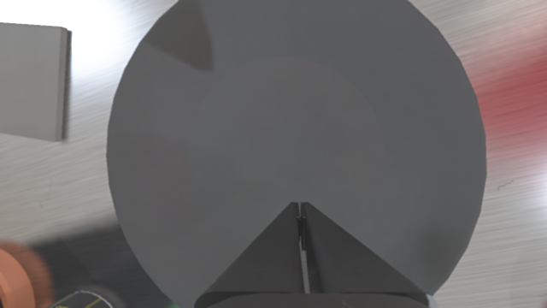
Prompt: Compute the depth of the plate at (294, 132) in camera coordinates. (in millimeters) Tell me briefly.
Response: About 239 mm from the camera.

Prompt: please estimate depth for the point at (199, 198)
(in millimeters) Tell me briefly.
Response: It's roughly 260 mm from the lens.

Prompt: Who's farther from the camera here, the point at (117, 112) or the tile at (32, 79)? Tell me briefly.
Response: The tile at (32, 79).

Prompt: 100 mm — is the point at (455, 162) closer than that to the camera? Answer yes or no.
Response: No

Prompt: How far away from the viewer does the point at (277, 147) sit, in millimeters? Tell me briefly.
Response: Somewhere near 243 mm.

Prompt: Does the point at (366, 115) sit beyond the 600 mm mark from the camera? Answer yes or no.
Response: No

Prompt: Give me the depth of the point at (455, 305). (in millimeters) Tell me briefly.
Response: Estimated at 225 mm.

